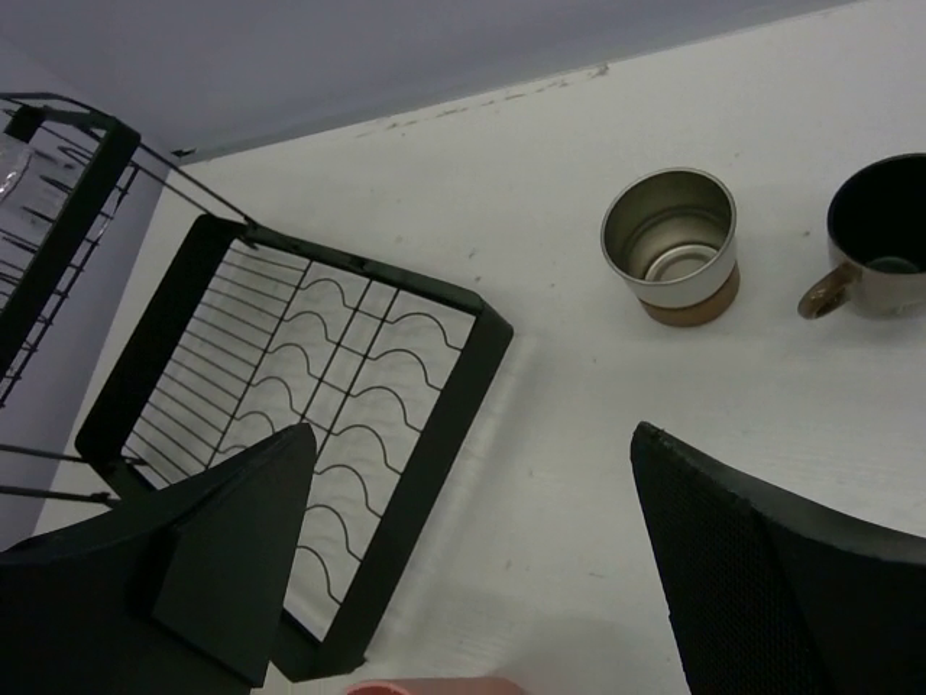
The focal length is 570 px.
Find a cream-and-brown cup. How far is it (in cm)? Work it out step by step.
Position in the image: (670, 225)
Opposite edges: (666, 170), (673, 325)
Apparent span = sqrt((673 - 666)^2 + (325 - 170)^2) = 155 px
Real span ≈ 10.0 cm
Distance from the camera = focal length * real span / apparent span = 570 * 10.0 / 155 = 36.8 cm
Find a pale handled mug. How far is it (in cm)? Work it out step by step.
Position in the image: (876, 210)
Opposite edges: (862, 170), (862, 312)
Apparent span = 312 - 170 = 142 px
Real span ≈ 7.8 cm
Distance from the camera = focal length * real span / apparent span = 570 * 7.8 / 142 = 31.3 cm
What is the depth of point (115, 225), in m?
0.798
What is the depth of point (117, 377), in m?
0.594
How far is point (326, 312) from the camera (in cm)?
53.5
